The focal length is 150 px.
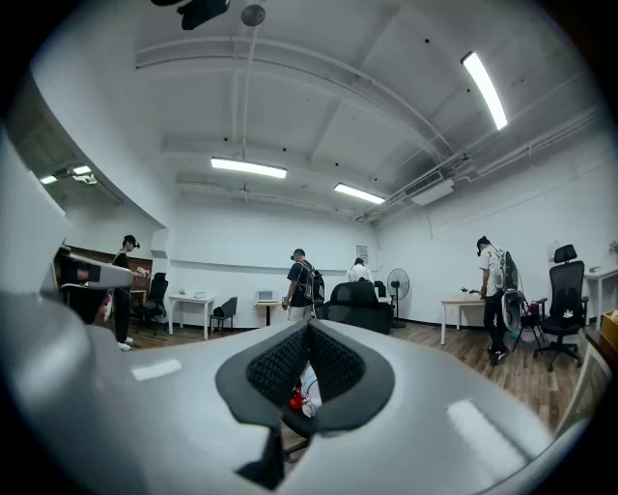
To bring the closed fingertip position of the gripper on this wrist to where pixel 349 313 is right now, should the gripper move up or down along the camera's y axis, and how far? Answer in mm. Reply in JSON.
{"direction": "down", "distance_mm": 418}

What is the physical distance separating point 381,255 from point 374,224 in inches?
43.87

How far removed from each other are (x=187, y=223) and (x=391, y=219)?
5.50 m

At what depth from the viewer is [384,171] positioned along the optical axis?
2.85m

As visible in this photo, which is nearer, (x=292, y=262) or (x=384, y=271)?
(x=292, y=262)

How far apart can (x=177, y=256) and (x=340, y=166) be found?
4.05m

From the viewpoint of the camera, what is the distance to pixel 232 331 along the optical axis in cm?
269.7

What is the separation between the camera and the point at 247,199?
3.34m

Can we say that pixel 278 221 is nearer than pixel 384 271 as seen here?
Yes

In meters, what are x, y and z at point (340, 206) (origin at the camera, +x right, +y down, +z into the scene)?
(0.867, -1.106, 3.774)

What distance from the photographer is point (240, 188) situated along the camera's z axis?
2904mm

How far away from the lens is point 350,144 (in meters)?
2.27

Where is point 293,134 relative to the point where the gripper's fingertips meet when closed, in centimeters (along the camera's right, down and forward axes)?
(-24.2, -194.3, 197.8)

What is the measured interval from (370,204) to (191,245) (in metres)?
4.71

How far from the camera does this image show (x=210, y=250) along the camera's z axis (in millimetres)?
2886

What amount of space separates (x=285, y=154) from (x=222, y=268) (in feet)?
8.84

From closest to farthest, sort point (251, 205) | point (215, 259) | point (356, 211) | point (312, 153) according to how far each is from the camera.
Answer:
1. point (312, 153)
2. point (215, 259)
3. point (251, 205)
4. point (356, 211)

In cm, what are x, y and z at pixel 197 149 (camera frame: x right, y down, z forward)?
(-198.7, -177.2, 195.7)

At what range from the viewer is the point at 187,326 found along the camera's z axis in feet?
7.97

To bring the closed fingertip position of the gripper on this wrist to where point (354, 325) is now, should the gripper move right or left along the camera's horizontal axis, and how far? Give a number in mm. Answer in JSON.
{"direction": "right", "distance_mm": 329}

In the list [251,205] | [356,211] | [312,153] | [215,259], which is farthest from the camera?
[356,211]

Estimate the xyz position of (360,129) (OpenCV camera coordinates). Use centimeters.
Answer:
(87.2, -196.6, 195.0)

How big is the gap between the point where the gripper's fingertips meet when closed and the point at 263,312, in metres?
3.44

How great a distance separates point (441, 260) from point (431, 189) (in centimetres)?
161.7

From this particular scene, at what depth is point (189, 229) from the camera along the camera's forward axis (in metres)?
2.78

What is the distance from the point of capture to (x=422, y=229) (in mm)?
3159

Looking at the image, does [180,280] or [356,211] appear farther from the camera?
[356,211]
